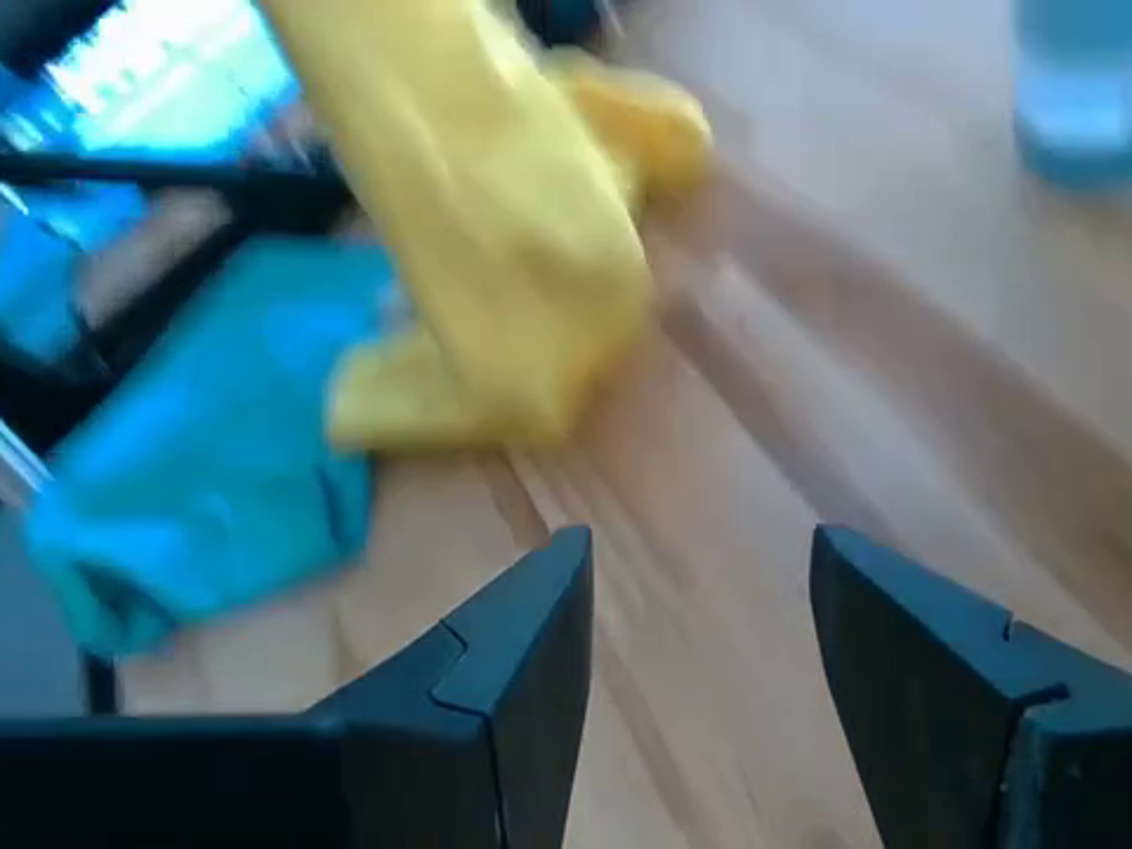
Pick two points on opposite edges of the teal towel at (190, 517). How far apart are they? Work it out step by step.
Real size ≈ 20.6 cm
Edges: (80, 639), (375, 314)
Apparent size = √((375 − 80)² + (639 − 314)²) = 439 px
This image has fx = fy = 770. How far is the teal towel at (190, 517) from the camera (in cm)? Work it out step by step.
Depth = focal length × real size ÷ apparent size = 770 × 20.6 ÷ 439 = 36.1 cm
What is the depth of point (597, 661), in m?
0.28
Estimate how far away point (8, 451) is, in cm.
41.8
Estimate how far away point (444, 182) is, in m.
0.26
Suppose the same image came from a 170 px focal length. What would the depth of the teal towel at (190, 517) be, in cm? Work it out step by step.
Depth = focal length × real size ÷ apparent size = 170 × 20.6 ÷ 439 = 8.0 cm
